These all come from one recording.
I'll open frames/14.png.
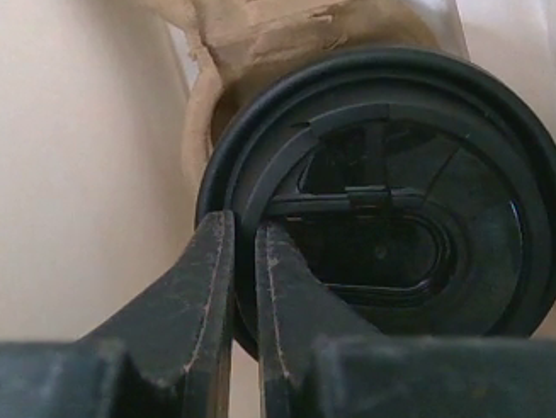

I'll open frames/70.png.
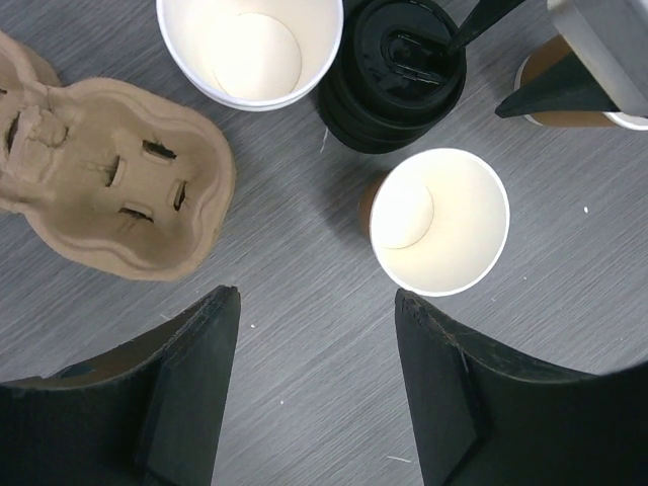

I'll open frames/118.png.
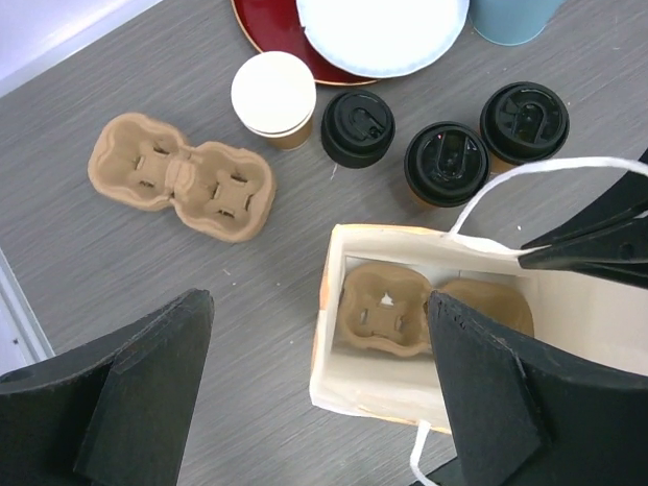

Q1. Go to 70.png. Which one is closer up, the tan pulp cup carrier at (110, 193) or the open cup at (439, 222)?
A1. the tan pulp cup carrier

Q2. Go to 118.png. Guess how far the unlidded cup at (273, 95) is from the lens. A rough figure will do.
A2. around 426 mm

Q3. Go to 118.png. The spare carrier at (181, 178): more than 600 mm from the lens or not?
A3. no

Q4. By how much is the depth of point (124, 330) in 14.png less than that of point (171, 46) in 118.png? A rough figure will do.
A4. 466 mm

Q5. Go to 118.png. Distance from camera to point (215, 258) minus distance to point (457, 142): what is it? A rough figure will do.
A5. around 106 mm

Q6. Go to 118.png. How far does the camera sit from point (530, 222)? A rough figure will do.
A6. around 501 mm

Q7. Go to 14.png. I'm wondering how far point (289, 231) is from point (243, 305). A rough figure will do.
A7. around 19 mm

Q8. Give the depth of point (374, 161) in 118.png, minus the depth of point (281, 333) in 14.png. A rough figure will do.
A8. 426 mm

